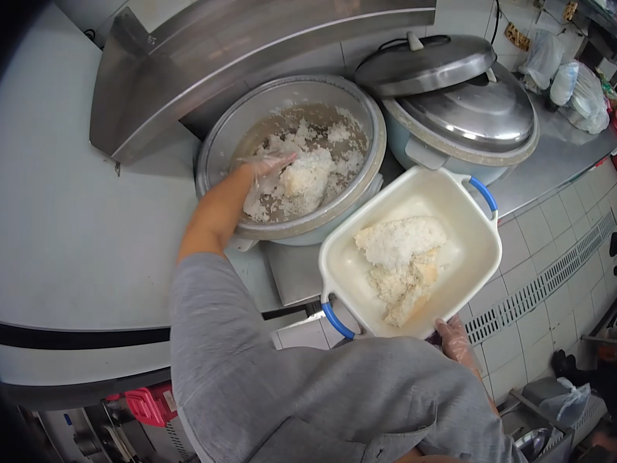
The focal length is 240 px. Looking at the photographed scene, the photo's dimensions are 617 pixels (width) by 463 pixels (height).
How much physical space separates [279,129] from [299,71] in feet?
0.661

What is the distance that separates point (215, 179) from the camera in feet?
1.822

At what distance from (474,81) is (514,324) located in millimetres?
1521

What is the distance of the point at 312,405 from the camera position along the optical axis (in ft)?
0.543

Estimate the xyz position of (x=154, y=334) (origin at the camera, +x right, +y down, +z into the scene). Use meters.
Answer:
(-0.213, 0.137, 0.250)

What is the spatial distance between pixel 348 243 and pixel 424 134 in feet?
1.102

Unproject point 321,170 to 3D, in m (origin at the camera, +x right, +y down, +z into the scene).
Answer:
(0.028, -0.143, 0.547)

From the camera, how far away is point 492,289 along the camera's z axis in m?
1.146

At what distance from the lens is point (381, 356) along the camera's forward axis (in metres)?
0.250

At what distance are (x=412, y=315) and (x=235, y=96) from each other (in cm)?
77.7

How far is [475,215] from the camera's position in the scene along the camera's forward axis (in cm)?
46.0

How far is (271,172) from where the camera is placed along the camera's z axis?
0.536m

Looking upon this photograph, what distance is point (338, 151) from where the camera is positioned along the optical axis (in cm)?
62.7

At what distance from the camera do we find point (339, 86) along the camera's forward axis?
500mm

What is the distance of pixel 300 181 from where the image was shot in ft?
1.769

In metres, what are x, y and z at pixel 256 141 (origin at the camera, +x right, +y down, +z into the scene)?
(-0.168, -0.278, 0.694)

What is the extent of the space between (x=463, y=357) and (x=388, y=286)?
26.9 centimetres

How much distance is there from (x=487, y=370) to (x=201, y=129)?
1.947m
